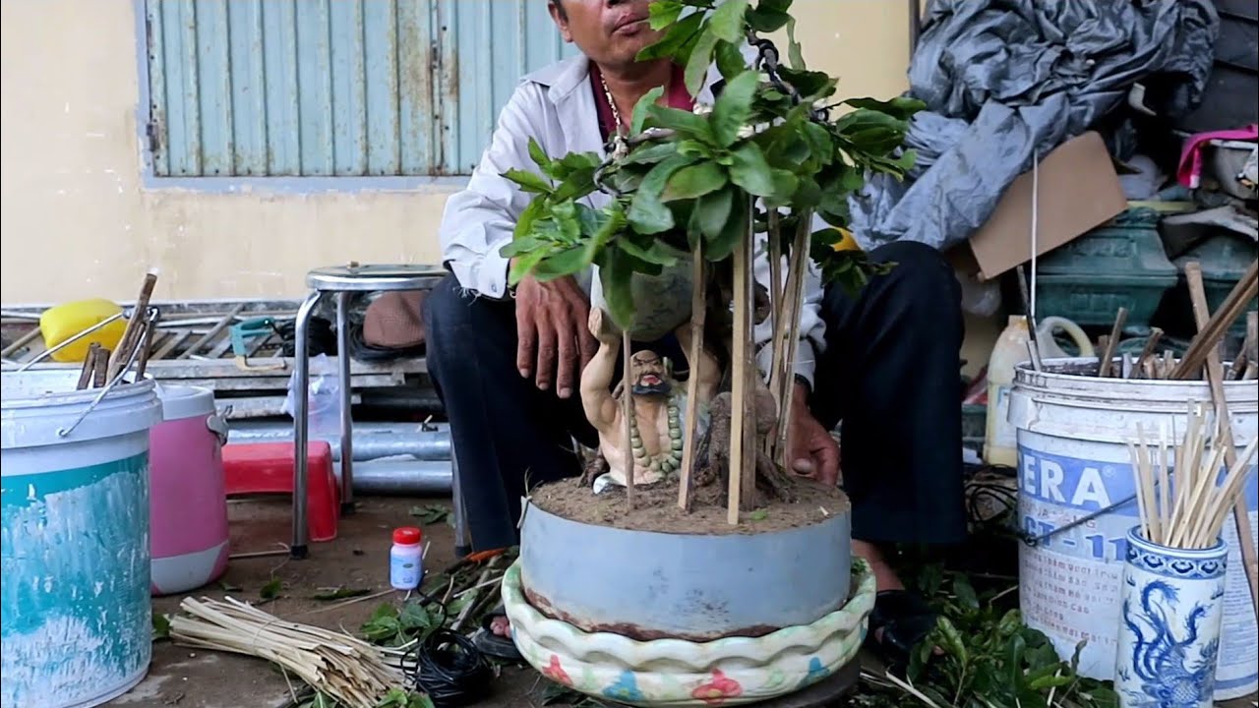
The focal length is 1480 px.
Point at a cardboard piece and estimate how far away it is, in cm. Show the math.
Location: (1056, 210)
Edge pixels: (962, 269), (1111, 161)
Span in the image = √((1111 − 962)² + (269 − 161)²) = 184 px
Physical span ≈ 33.5 cm
Distance = focal length × physical span ÷ span in the image = 1480 × 33.5 ÷ 184 = 269.5 cm
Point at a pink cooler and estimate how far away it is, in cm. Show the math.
Location: (187, 492)
Edge pixels: (187, 385), (187, 590)
Span in the image = 590 − 385 = 205 px
Physical span ≈ 28.5 cm
Distance = focal length × physical span ÷ span in the image = 1480 × 28.5 ÷ 205 = 205.8 cm
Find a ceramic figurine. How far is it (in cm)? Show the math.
Location: (646, 404)
Edge pixels: (602, 310), (650, 483)
Span in the image = √((650 − 602)² + (483 − 310)²) = 180 px
Physical span ≈ 18.7 cm
Distance = focal length × physical span ÷ span in the image = 1480 × 18.7 ÷ 180 = 153.8 cm
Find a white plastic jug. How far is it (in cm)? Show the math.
Location: (1006, 377)
Edge pixels: (984, 460), (1048, 318)
Span in the image = √((1048 − 984)² + (460 − 318)²) = 156 px
Physical span ≈ 27.7 cm
Distance = focal length × physical span ÷ span in the image = 1480 × 27.7 ÷ 156 = 262.8 cm
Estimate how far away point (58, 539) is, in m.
1.701
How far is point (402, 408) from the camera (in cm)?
295.1
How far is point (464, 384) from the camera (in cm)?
189.1
